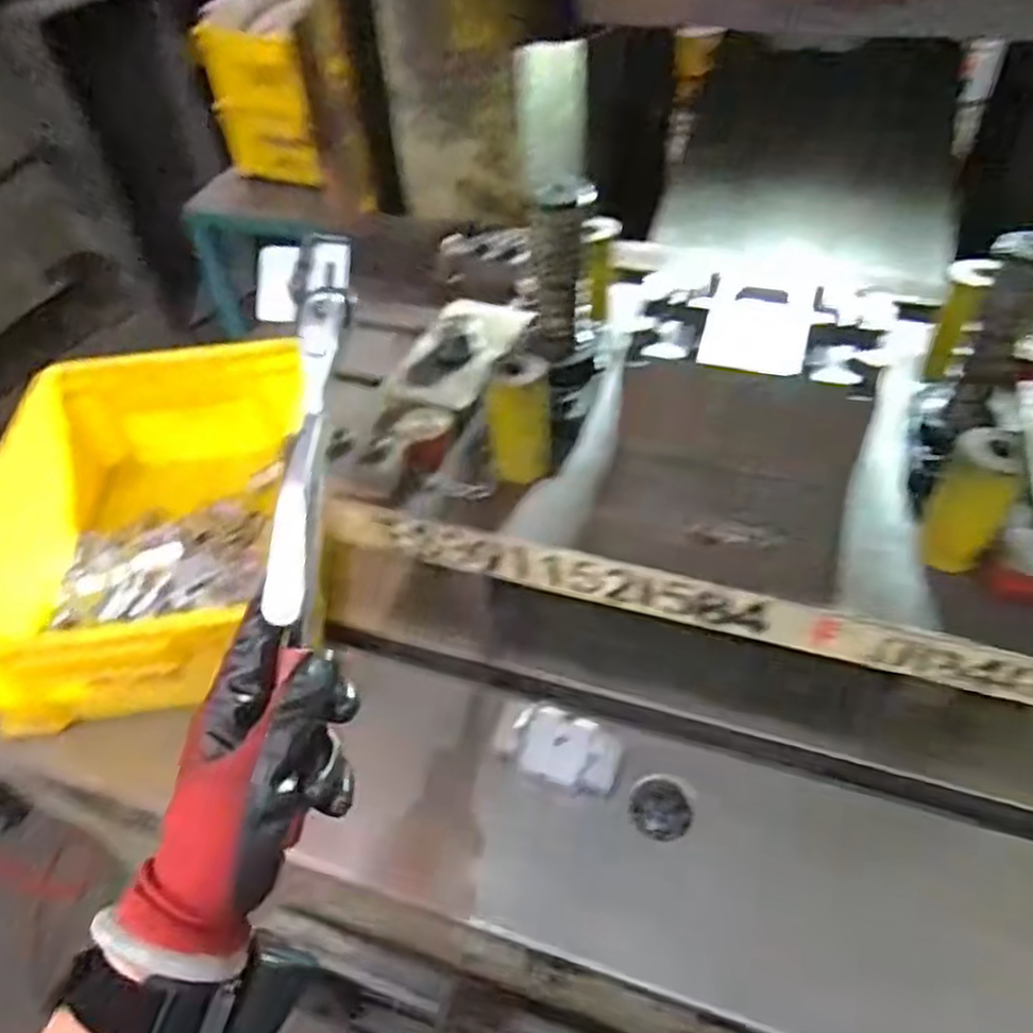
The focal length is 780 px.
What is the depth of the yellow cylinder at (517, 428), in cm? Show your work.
Edge pixels: (517, 354), (517, 485)
Real size ≈ 9.6 cm
Size in the image = 485 − 354 = 131 px
Distance from the camera = focal length × real size / size in the image = 780 × 9.6 / 131 = 57.2 cm
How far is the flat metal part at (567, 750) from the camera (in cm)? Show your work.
Edge pixels: (512, 729), (620, 766)
Real size ≈ 8.3 cm
Size in the image = √((620 − 512)² + (766 − 729)²) = 114 px
Distance from the camera = focal length × real size / size in the image = 780 × 8.3 / 114 = 56.8 cm
